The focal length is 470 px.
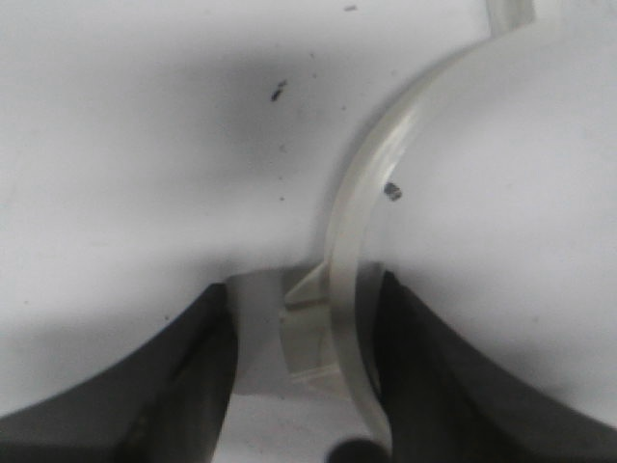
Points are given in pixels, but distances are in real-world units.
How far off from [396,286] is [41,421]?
0.078 meters

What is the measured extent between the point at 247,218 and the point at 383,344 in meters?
0.046

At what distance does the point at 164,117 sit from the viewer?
116 mm

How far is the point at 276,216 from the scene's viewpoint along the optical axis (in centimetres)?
12.1

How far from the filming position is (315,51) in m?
0.116

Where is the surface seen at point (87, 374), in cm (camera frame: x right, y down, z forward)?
(-5.8, 4.3, 12.6)

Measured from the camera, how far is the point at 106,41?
0.113 meters

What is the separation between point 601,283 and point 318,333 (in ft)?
0.253

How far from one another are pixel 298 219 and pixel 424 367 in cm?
4.9

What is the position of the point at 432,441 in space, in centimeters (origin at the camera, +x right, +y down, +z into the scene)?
(2.2, 4.2, 8.6)

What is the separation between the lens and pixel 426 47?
0.382 feet

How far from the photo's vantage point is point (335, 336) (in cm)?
11.8

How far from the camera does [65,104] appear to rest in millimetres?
115

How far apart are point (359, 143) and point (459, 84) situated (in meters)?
0.027

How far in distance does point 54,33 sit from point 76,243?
0.051 meters

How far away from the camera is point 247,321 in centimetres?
12.5

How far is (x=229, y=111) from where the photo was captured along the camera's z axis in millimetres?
117

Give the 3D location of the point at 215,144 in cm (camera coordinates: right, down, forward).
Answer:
(-2.3, -1.6, 11.8)
